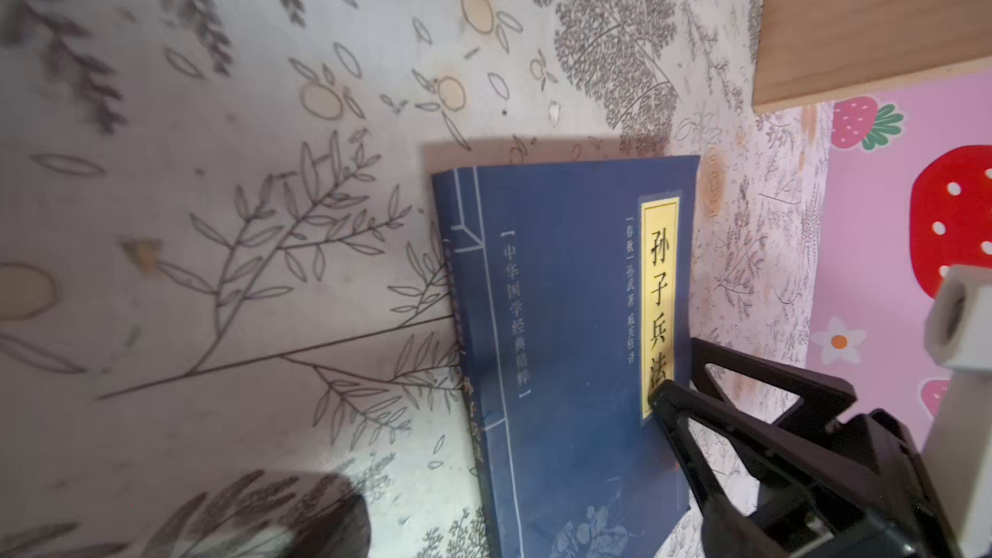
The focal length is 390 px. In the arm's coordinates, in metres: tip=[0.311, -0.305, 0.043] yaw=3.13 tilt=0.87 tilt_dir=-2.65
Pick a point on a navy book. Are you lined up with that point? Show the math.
Navy book: pixel (566, 240)
Going straight down, the gripper lands at: (453, 469)
Error right in the image ~ 0.034 m
Error up in the image ~ 0.064 m
Image right, in the arm's axes = (cos(yaw), sin(yaw)) = (cos(3.13), sin(3.13)) = (-1.000, 0.012)
Image up, in the arm's axes = (-sin(yaw), cos(yaw)) = (-0.012, -1.000)
Move = error right * image right + error up * image up = 0.034 * (-1.000, 0.012) + 0.064 * (-0.012, -1.000) = (-0.035, -0.064) m
New position = tip + move = (0.311, -0.305) + (-0.035, -0.064) = (0.276, -0.369) m
Distance to move = sqrt((-0.035)**2 + (-0.064)**2) = 0.073 m
Lined up (within 0.02 m)? 0.073 >= 0.02, so no
